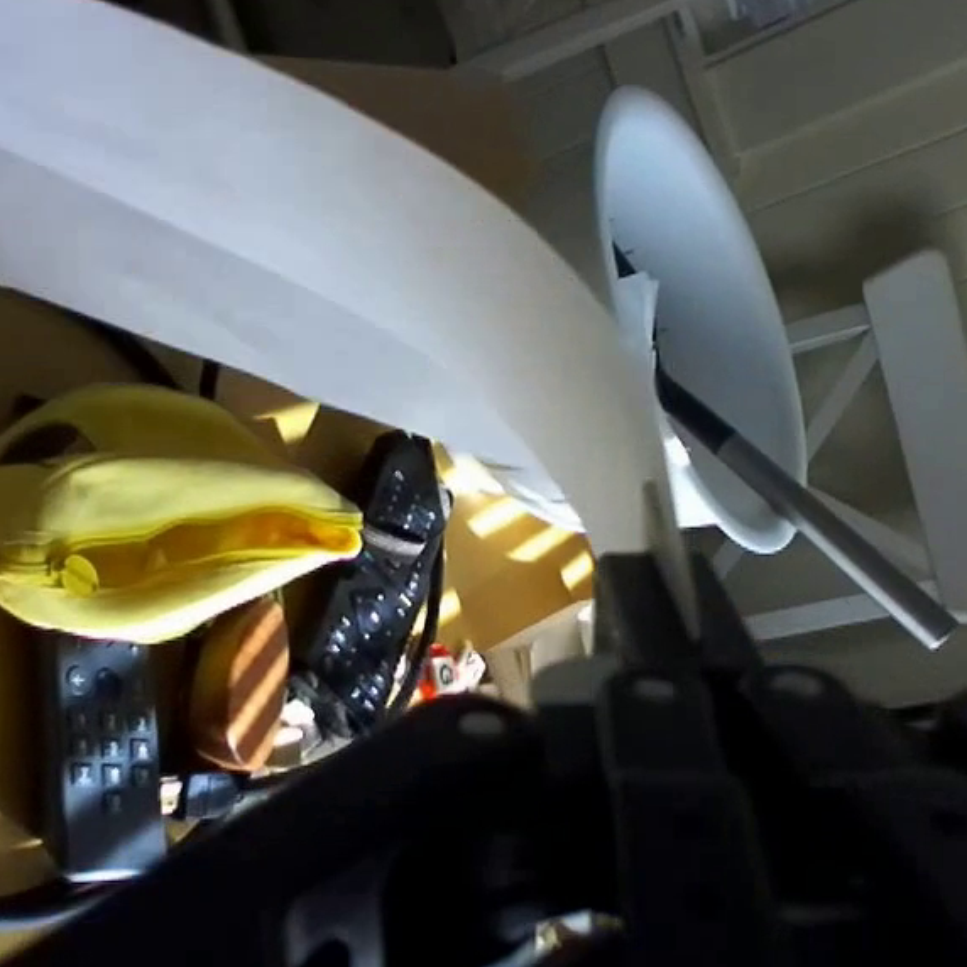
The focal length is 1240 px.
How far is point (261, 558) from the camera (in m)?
0.48
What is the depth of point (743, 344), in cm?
78.3
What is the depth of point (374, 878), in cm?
10.1
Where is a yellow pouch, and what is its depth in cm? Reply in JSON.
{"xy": [139, 521], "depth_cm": 43.2}
